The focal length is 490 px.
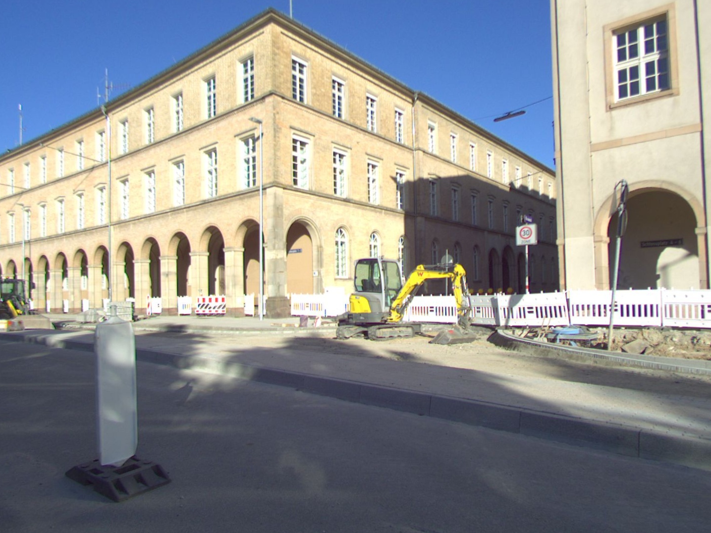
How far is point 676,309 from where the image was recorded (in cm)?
1299

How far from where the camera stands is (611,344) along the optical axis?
10721mm

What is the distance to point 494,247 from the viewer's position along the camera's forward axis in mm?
41684

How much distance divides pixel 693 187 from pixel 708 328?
3413 millimetres

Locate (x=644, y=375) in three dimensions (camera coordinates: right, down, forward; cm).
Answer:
(458, 169, 809)

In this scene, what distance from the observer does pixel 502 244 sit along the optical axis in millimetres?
43037

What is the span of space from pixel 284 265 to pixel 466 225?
19.0 meters

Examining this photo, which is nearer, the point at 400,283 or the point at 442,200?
the point at 400,283

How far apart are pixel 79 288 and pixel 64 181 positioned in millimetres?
7856

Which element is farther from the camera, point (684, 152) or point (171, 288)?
point (171, 288)

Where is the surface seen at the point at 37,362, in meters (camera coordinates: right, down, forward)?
(-6.34, 1.86, 9.52)

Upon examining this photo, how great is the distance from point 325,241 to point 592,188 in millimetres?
13504

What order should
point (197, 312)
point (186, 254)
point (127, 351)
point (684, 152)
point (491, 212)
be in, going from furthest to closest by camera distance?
1. point (491, 212)
2. point (186, 254)
3. point (197, 312)
4. point (684, 152)
5. point (127, 351)

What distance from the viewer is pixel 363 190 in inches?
1096

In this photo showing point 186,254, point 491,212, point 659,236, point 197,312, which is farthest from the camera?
point 491,212

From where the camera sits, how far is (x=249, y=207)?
23328 millimetres

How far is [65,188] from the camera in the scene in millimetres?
36069

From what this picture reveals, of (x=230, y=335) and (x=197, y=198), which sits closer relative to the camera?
(x=230, y=335)

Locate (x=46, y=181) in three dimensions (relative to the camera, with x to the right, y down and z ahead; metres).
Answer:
(-24.49, -6.56, 38.03)

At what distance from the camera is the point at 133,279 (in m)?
36.0

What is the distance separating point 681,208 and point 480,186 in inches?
982

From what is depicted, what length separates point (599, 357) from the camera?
32.1ft

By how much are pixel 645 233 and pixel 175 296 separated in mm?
23243
